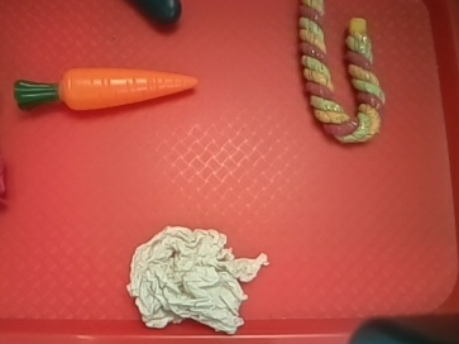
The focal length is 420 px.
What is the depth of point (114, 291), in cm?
29.4
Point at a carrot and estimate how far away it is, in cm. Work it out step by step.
Location: (118, 90)
Edge pixels: (14, 89), (189, 89)
Apparent span = 189 - 14 = 175 px
Real span: about 12.2 cm
Depth = focal length * real span / apparent span = 420 * 12.2 / 175 = 29.3 cm
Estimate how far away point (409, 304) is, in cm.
29.4
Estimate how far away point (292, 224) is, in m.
0.299
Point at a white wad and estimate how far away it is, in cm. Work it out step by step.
Location: (186, 278)
Edge pixels: (129, 274), (241, 283)
Apparent span = sqrt((241 - 129)^2 + (283 - 274)^2) = 112 px
Real span: about 7.4 cm
Depth = focal length * real span / apparent span = 420 * 7.4 / 112 = 27.8 cm
